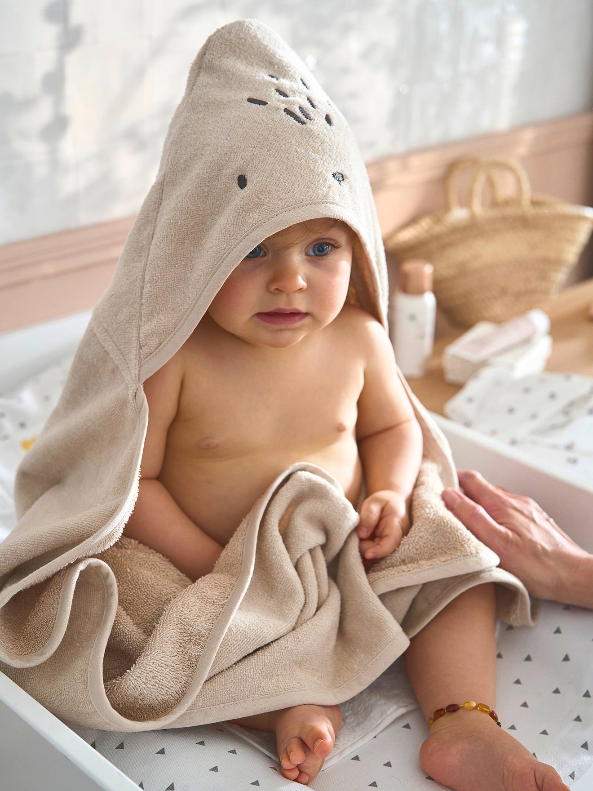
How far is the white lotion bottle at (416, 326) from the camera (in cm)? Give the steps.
Endpoints: (416, 260), (410, 377)
True size ≈ 22.0 cm
Apparent size = √((416 - 410)² + (377 - 260)²) = 117 px
Focal length ≈ 870 px
Depth = focal length × true size / apparent size = 870 × 22.0 / 117 = 163.6 cm
